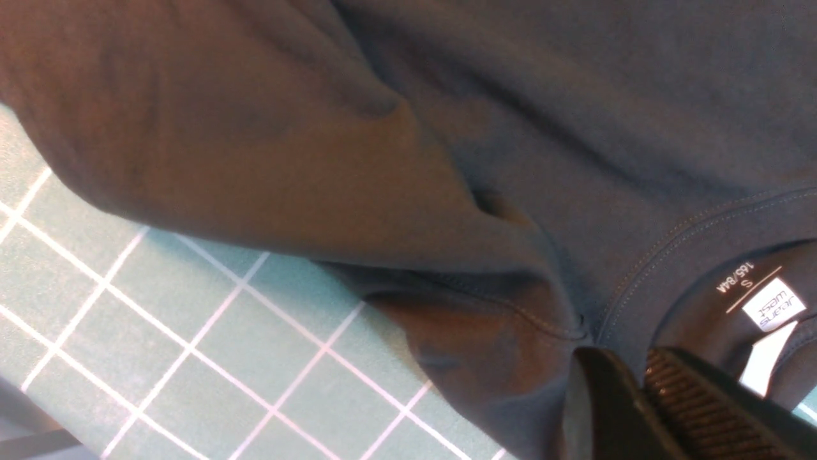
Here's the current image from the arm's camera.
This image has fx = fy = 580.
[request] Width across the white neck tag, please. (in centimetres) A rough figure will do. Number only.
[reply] 2
